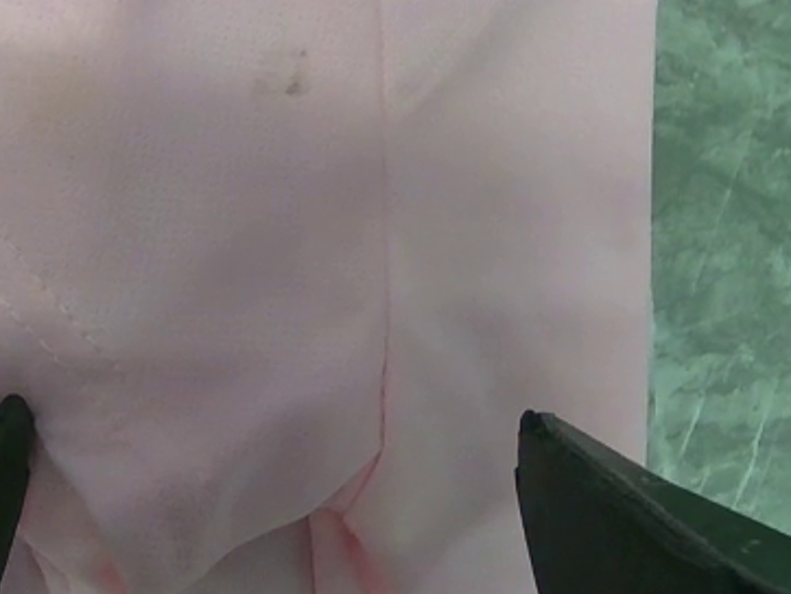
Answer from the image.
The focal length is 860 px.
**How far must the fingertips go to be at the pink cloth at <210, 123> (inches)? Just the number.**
2.2

